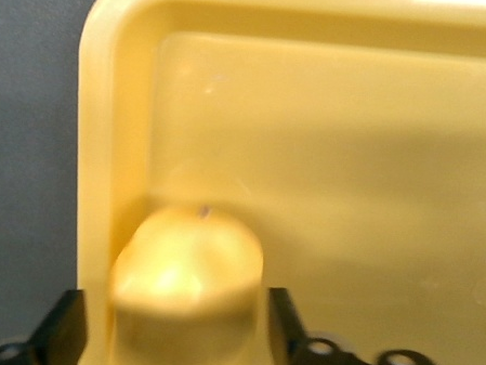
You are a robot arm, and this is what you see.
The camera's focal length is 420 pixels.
how far left right up down to get on the tray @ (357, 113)
Answer: Correction is 78 millimeters to the right and 83 millimeters up.
